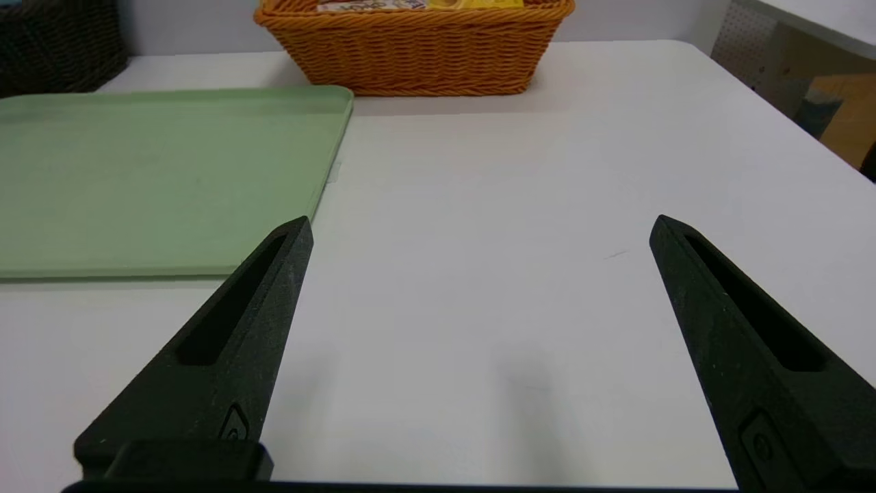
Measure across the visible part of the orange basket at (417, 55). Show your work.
True span ≈ 24.5 cm
Edge pixels: (283, 48), (547, 48)
Span in the image = 547 − 283 = 264 px
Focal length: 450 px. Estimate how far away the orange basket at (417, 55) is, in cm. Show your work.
Depth = focal length × true span ÷ span in the image = 450 × 24.5 ÷ 264 = 41.8 cm
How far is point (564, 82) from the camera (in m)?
0.469
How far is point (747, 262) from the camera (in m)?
0.261
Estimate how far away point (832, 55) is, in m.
0.739
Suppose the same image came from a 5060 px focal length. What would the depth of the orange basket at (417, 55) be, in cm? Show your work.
Depth = focal length × true span ÷ span in the image = 5060 × 24.5 ÷ 264 = 469.6 cm
